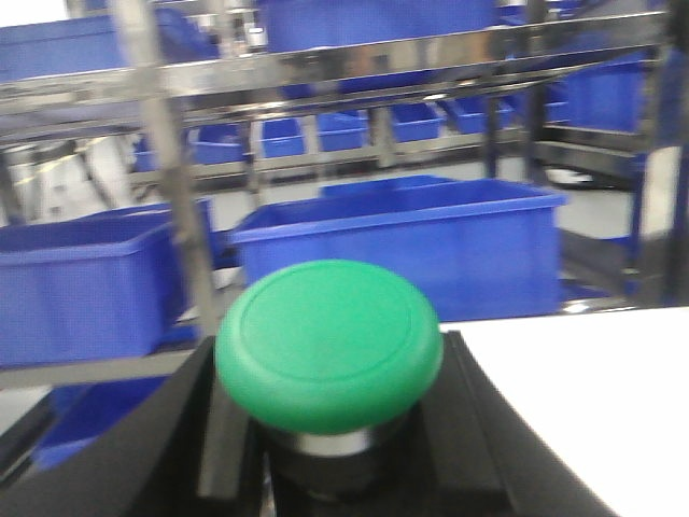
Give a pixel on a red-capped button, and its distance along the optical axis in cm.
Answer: I can't answer that: there isn't a red-capped button in the photo.
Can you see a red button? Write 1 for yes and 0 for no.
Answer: 0
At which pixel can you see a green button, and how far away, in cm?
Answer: x=328, y=339, 8 centimetres
